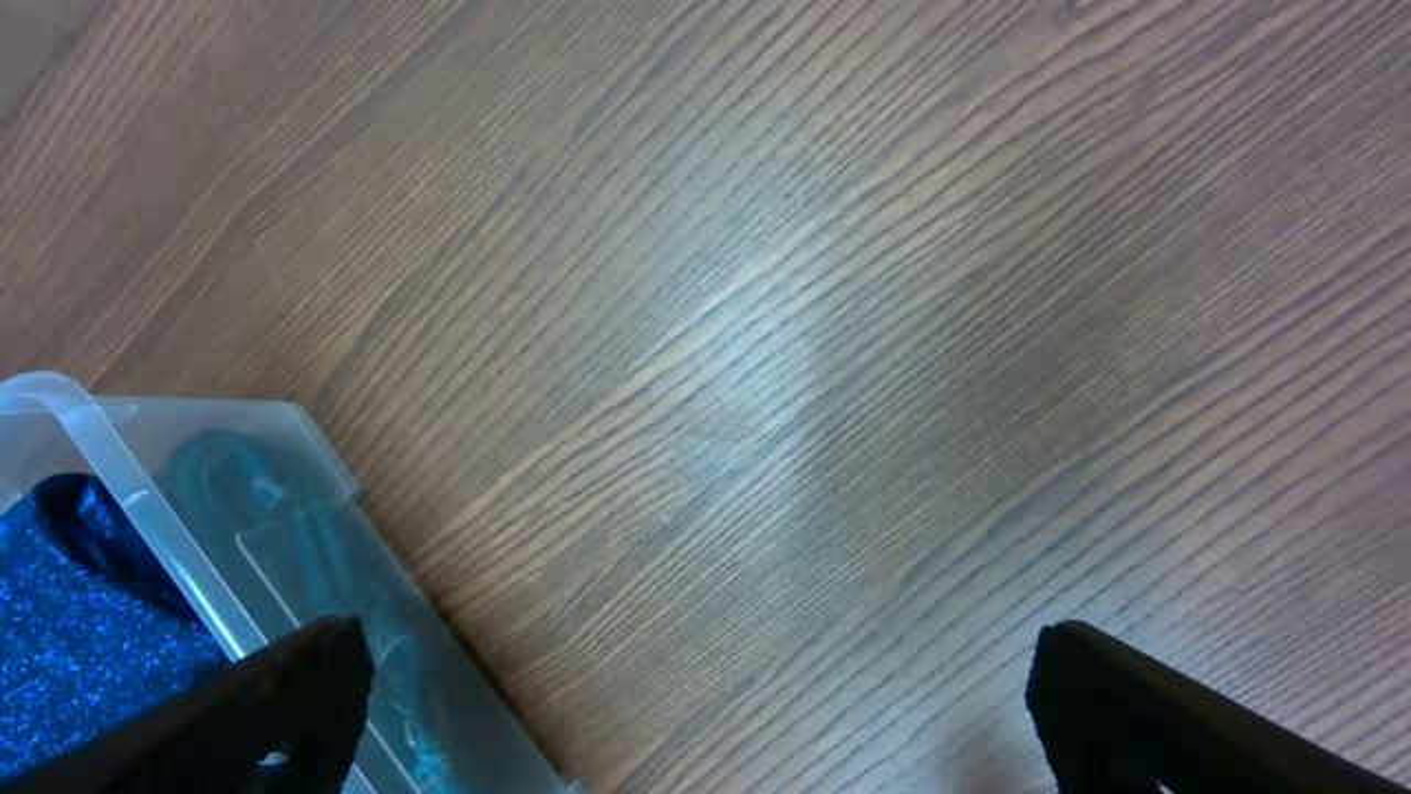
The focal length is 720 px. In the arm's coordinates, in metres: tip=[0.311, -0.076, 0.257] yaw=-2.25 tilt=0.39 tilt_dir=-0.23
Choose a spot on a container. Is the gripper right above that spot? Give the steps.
Container: at (223, 473)
Spot straight below the gripper: (796, 422)
Gap right in the picture ≈ -0.264 m
Gap up in the picture ≈ -0.023 m
Picture right, in the arm's axes = (cos(yaw), sin(yaw)) = (cos(-2.25), sin(-2.25)) = (-0.628, -0.778)
Picture up, in the arm's axes = (-sin(yaw), cos(yaw)) = (0.778, -0.628)
Move = gap right · picture right + gap up · picture up = -0.264 · (-0.628, -0.778) + (-0.023) · (0.778, -0.628) = (0.148, 0.220) m
Target = tip + move = (0.311, -0.076) + (0.148, 0.220) = (0.459, 0.144) m
Length of the move = √(0.148² + 0.220²) = 0.265 m
Lined up (within 0.02 m)? 0.265 ≥ 0.02, so no
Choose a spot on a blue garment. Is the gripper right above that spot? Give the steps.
Blue garment: at (111, 649)
Spot straight below the gripper: (796, 422)
Gap right in the picture ≈ -0.282 m
Gap up in the picture ≈ -0.092 m
Picture right, in the arm's axes = (cos(yaw), sin(yaw)) = (cos(-2.25), sin(-2.25)) = (-0.628, -0.778)
Picture up, in the arm's axes = (-sin(yaw), cos(yaw)) = (0.778, -0.628)
Move = gap right · picture right + gap up · picture up = -0.282 · (-0.628, -0.778) + (-0.092) · (0.778, -0.628) = (0.106, 0.277) m
Target = tip + move = (0.311, -0.076) + (0.106, 0.277) = (0.417, 0.201) m
Length of the move = √(0.106² + 0.277²) = 0.297 m
Lined up (within 0.02 m)? 0.297 ≥ 0.02, so no
